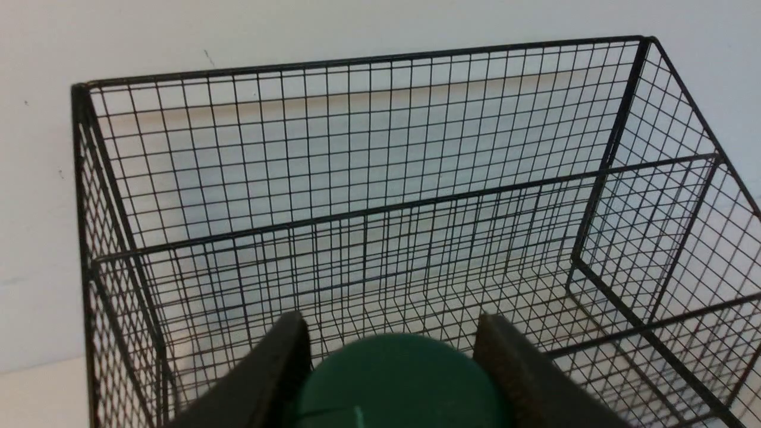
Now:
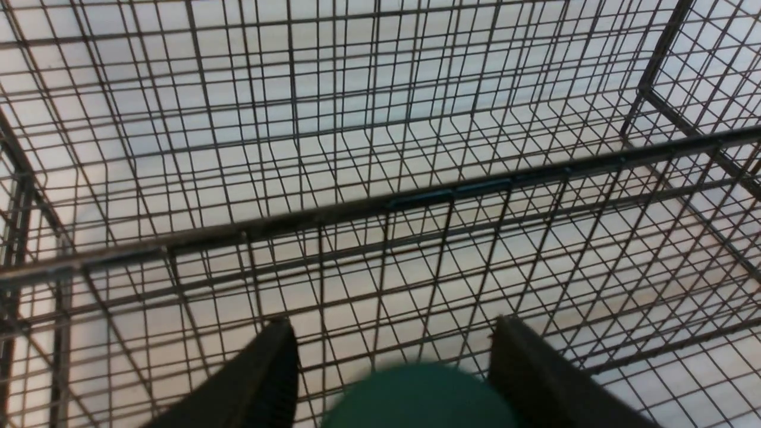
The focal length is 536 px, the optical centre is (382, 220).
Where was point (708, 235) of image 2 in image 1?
[633, 364]
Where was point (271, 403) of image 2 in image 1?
on the gripper
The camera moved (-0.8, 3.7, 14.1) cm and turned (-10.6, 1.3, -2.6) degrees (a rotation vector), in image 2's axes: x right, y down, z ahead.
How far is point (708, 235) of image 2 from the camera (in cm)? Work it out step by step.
In image 1: (633, 364)
Lens distortion: small
With the camera's turn undone = (633, 364) rotated by (10.6, -1.3, 2.6) degrees = (606, 271)
Disparity in x = 606 - 708 = -102 px
Pixels from centre = 606 - 382 = 224 px
Depth = (focal length × move right - pixels from centre × move ahead) / disparity = (536 × (-0.8) - 224 × 14.1) / (-102) = (-428.8 - 3158.4) / (-102) = -3587.2 / (-102) = 35.2 cm
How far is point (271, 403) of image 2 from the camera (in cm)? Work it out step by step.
In image 1: it moves with the camera, so can't triangulate
Depth ≈ 9.6 cm
